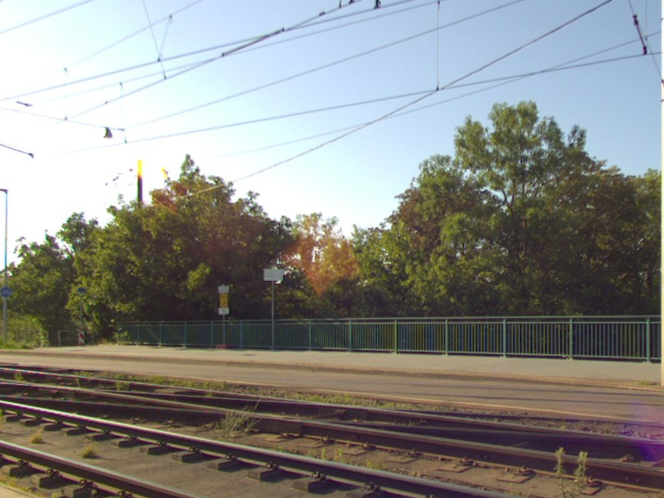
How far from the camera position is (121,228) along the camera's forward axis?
4665cm

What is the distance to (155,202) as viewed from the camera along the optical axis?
37.5 metres

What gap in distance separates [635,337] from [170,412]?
32884mm

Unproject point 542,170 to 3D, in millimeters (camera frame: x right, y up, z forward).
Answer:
(11816, 4267, 39031)

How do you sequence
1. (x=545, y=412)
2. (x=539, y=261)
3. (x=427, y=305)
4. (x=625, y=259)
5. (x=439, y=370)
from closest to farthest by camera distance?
(x=545, y=412), (x=439, y=370), (x=427, y=305), (x=625, y=259), (x=539, y=261)

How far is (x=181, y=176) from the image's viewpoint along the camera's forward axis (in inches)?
1706

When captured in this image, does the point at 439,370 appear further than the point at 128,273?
No

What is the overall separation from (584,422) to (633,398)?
10.9ft

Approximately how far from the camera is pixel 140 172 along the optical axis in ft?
148

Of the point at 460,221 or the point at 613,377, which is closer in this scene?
the point at 613,377

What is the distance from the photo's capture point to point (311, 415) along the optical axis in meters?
10.7

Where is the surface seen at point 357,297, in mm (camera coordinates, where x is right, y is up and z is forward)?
(1423, -2553, 38325)

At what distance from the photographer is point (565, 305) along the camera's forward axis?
125 feet

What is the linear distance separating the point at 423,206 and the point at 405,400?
32.9m

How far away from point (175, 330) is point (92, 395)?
90.7ft

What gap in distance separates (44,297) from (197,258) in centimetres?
1738

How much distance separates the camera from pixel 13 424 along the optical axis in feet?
34.7

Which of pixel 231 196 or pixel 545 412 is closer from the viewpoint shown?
pixel 545 412

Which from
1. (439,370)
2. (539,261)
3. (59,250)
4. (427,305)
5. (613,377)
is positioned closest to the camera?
(613,377)

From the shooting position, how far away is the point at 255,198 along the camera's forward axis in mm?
39787

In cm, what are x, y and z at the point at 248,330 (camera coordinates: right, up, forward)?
(-409, -398, 3531)

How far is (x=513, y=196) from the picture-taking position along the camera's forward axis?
1693 inches

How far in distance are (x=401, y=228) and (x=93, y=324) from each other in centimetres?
2062
